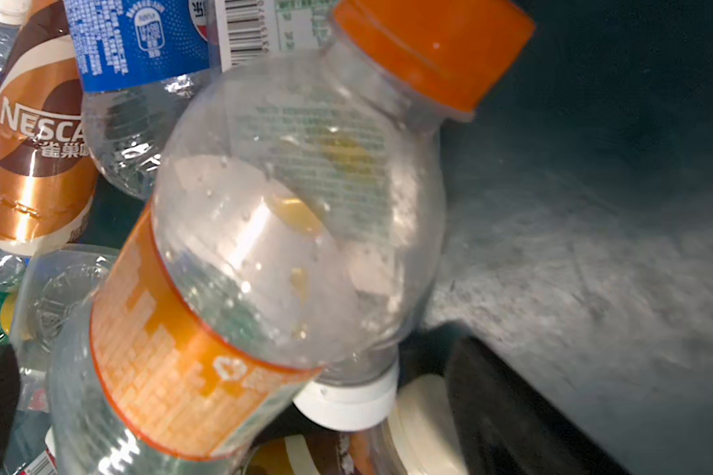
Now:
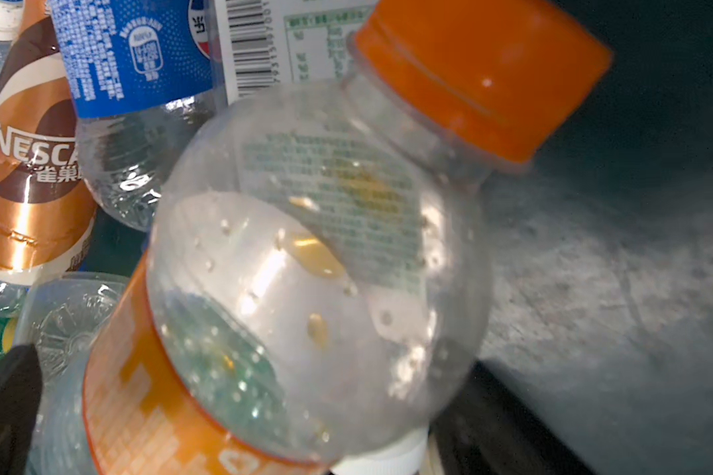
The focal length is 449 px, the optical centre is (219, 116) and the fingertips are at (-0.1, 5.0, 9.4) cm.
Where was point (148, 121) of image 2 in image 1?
[149, 94]
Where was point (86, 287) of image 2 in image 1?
[84, 258]
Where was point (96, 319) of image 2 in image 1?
[91, 288]
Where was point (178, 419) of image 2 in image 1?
[179, 333]
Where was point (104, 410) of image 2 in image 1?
[110, 337]
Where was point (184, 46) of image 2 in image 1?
[184, 27]
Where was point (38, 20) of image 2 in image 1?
[47, 5]
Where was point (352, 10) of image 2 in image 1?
out of view
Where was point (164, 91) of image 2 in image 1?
[164, 67]
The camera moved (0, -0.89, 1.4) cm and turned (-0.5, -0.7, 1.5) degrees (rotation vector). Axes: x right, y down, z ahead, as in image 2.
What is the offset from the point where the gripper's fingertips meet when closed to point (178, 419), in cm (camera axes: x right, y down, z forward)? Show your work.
Match in image 1: (179, 333)
Lens distortion: small
With the camera's turn undone = (179, 333) rotated by (0.5, 0.7, -1.5) degrees = (190, 329)
Shift in y = 329 - 419 = -90 px
Pixels from centre = 329 - 116 = 213 px
Depth = (focal length * move down - pixels from centre * move ahead) / shift = (449 * (-0.89) - 213 * 1.4) / (-90) = (-399.61 - 298.2) / (-90) = -697.81 / (-90) = 7.8 cm
Right of the camera ≈ -0.7 cm
Down from the camera ≈ 4.9 cm
From the fingertips = (right, down, depth) - fingertips = (-0.7, 4.9, 7.8) - (-0.1, 5.0, 9.4) = (-0.6, -0.1, -1.6) cm
Between the fingers? yes
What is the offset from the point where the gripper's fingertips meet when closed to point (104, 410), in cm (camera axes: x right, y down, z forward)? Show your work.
Match in image 1: (110, 337)
Lens distortion: small
With the camera's turn undone = (110, 337) rotated by (0.5, 0.7, -1.5) degrees = (122, 334)
Shift in y = 334 - 410 = -76 px
Pixels from centre = 334 - 116 = 218 px
Depth = (focal length * move down - pixels from centre * move ahead) / shift = (449 * (-0.89) - 218 * 1.4) / (-76) = (-399.61 - 305.2) / (-76) = -704.81 / (-76) = 9.3 cm
Right of the camera ≈ -2.4 cm
Down from the camera ≈ 5.7 cm
From the fingertips = (right, down, depth) - fingertips = (-2.4, 5.7, 9.3) - (-0.1, 5.0, 9.4) = (-2.3, 0.7, -0.1) cm
Between the fingers? maybe
